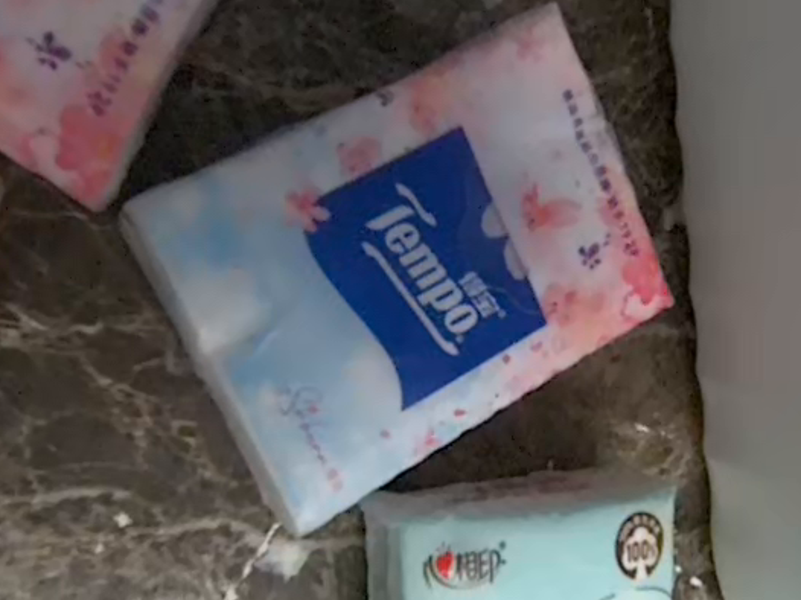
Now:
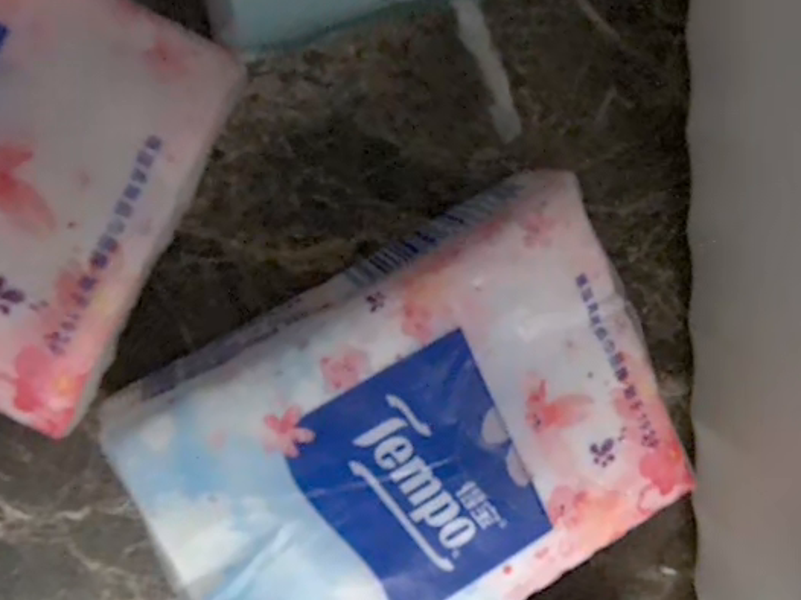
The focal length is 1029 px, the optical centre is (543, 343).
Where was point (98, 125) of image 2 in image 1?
out of view
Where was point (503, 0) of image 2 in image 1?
out of view
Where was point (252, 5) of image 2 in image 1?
out of view
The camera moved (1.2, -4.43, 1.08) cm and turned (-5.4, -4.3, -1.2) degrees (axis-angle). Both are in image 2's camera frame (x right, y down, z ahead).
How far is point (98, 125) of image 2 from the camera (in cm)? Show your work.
Match in image 1: out of view, so can't triangulate
Estimated depth ≈ 12.4 cm
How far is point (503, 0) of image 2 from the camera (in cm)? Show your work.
Match in image 1: out of view, so can't triangulate
Estimated depth ≈ 16.9 cm
